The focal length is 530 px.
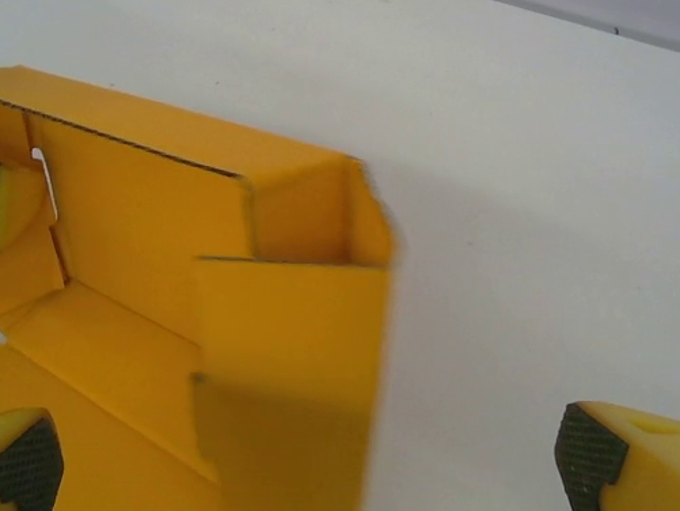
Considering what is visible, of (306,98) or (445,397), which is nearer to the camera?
(445,397)

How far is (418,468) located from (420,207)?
157 mm

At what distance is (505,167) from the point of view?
36.2cm

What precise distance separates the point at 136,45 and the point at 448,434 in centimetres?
36.4

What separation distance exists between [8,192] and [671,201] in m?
0.370

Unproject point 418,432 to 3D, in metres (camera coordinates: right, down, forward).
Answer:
(0.039, 0.089, 0.275)

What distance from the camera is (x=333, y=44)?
0.423 metres

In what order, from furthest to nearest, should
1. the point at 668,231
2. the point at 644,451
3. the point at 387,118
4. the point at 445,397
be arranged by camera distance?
the point at 387,118 → the point at 668,231 → the point at 445,397 → the point at 644,451

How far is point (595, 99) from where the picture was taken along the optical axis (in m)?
0.392

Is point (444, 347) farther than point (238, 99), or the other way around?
point (238, 99)

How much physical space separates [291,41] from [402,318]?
0.252 metres

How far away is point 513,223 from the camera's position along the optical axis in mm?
340

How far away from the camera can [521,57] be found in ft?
1.362

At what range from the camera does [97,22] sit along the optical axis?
41.9cm

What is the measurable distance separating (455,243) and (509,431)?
0.367 ft

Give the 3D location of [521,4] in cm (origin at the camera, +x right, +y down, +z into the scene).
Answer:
(15.0, -20.7, 43.6)

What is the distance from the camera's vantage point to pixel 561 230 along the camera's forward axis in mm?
338

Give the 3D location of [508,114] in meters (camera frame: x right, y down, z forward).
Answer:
(0.121, -0.102, 0.387)

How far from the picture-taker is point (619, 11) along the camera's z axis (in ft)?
1.332

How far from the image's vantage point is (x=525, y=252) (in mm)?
330

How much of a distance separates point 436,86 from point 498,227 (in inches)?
5.11

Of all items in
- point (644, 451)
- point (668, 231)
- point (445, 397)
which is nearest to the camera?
point (644, 451)
